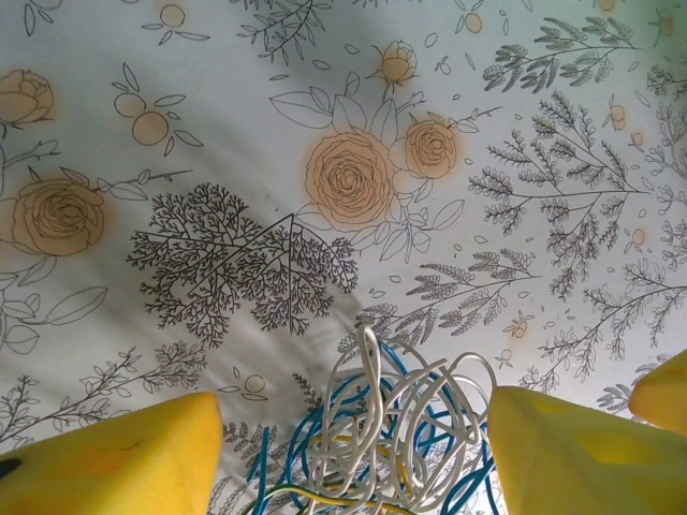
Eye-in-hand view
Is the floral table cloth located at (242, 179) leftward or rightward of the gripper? Left.
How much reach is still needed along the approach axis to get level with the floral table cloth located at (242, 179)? 8.7 cm.
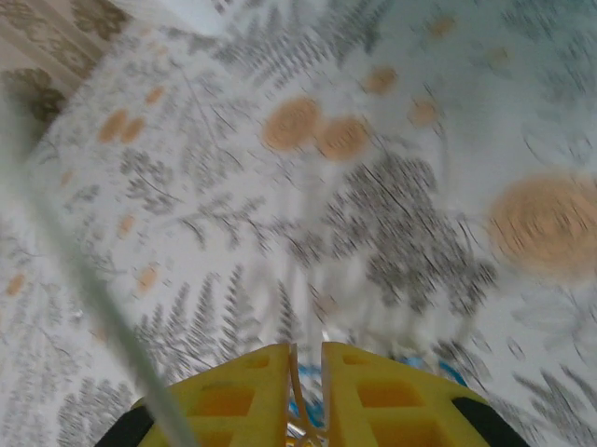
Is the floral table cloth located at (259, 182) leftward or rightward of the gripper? Left.
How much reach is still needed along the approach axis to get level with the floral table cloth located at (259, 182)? 13.4 cm.
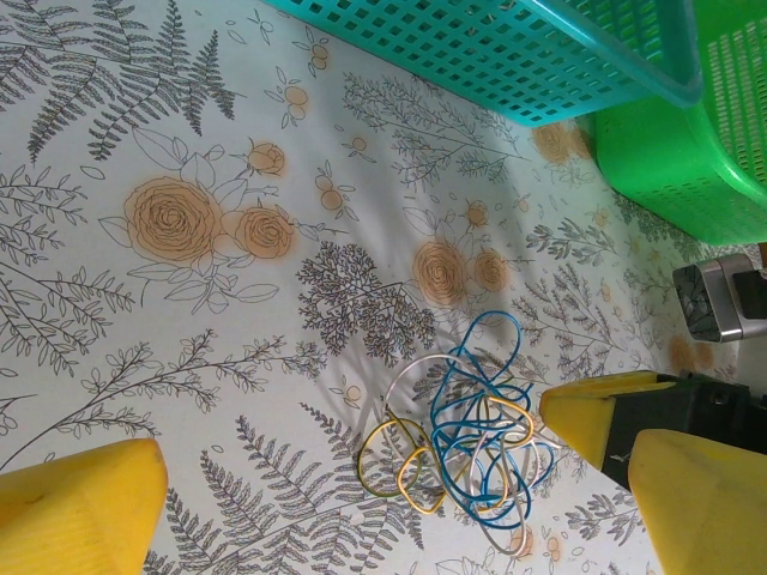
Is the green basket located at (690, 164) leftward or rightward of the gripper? Right.
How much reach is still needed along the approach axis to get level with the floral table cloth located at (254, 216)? 14.9 cm.
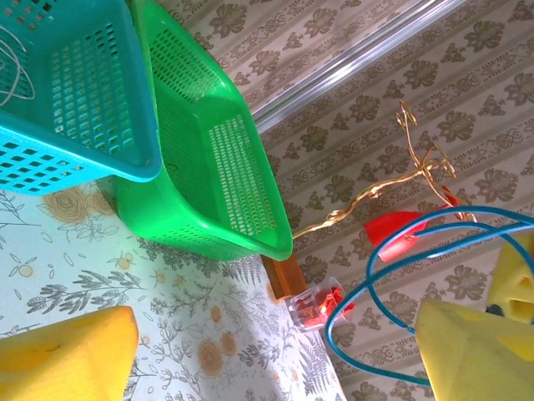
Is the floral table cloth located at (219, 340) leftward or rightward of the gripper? Left.
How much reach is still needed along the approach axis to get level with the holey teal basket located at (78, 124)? 22.9 cm.
